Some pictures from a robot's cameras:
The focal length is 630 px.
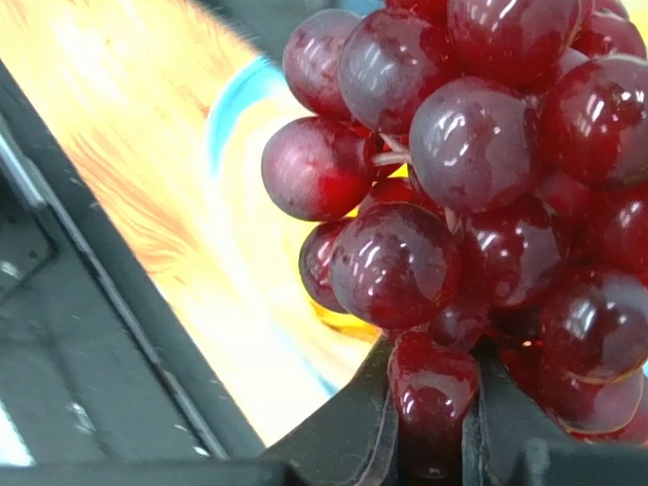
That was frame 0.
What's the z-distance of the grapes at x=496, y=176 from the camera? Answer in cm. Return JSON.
{"answer_cm": 9.3}
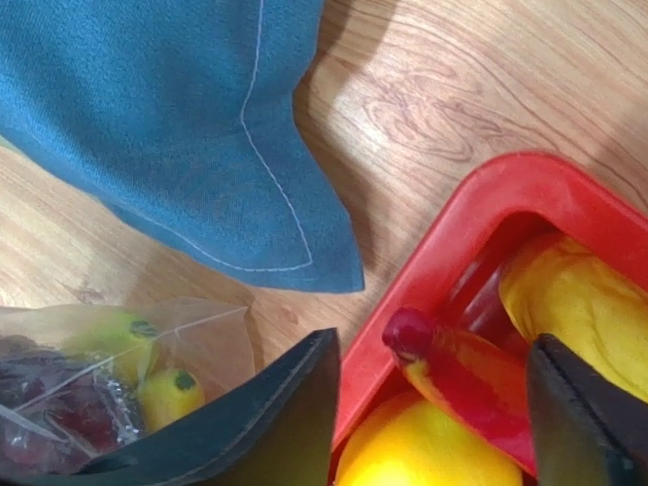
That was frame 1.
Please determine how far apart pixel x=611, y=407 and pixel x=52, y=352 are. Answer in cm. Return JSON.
{"answer_cm": 20.9}
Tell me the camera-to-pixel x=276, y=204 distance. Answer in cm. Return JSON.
{"answer_cm": 22.3}
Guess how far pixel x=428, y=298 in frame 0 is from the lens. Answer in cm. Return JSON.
{"answer_cm": 9.7}
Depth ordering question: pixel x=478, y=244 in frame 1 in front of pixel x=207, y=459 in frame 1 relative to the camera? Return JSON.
{"answer": false}
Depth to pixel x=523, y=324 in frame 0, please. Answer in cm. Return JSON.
{"answer_cm": 11.0}
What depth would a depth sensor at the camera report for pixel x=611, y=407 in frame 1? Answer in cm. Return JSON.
{"answer_cm": 9.1}
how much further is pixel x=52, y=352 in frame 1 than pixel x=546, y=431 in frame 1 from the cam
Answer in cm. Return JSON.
{"answer_cm": 12.3}
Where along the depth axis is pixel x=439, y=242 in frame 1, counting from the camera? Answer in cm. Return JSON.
{"answer_cm": 15.8}
